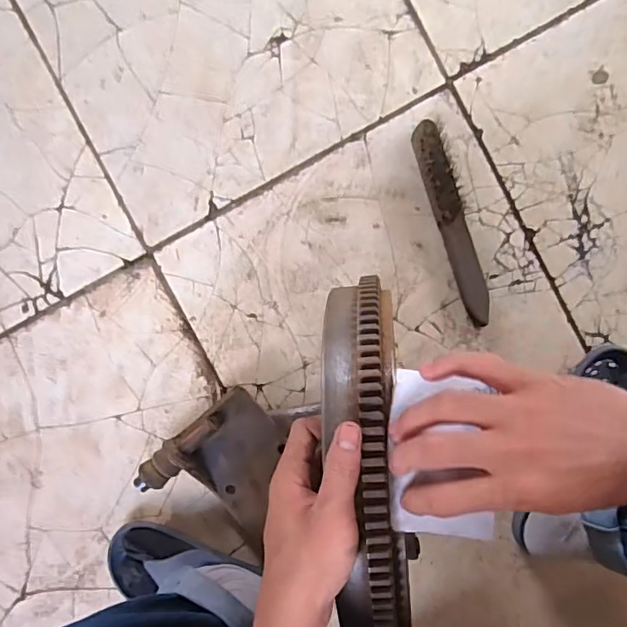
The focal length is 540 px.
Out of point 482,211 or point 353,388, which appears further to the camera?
point 482,211

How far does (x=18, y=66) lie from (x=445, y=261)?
55.5 centimetres

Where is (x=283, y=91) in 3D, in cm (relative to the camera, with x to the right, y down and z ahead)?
(-3.1, -24.3, 69.7)

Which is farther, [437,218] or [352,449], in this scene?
[437,218]

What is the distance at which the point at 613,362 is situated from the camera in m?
0.578

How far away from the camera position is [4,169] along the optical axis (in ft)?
2.333

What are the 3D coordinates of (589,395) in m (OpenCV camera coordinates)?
(0.143, 0.044, 0.266)

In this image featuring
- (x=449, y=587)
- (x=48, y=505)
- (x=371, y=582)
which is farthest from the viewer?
(x=48, y=505)

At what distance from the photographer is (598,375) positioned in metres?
0.581

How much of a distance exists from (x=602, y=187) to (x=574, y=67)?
0.451ft

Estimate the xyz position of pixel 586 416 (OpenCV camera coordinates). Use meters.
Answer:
(0.139, 0.054, 0.259)

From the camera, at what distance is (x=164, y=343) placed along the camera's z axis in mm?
669

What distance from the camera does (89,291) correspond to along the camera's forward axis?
0.690 meters

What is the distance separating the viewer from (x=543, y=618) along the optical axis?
22.41 inches

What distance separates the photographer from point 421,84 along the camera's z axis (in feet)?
2.241

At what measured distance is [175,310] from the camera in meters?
0.674

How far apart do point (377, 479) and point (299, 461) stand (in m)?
0.050

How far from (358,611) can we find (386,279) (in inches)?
16.21

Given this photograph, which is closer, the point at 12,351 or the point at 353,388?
the point at 353,388

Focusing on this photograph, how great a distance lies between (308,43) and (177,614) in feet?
2.072

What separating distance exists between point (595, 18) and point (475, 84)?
15.0 centimetres

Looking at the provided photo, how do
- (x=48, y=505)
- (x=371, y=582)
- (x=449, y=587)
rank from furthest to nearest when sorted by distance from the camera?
(x=48, y=505)
(x=449, y=587)
(x=371, y=582)

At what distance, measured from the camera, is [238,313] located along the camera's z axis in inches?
25.99
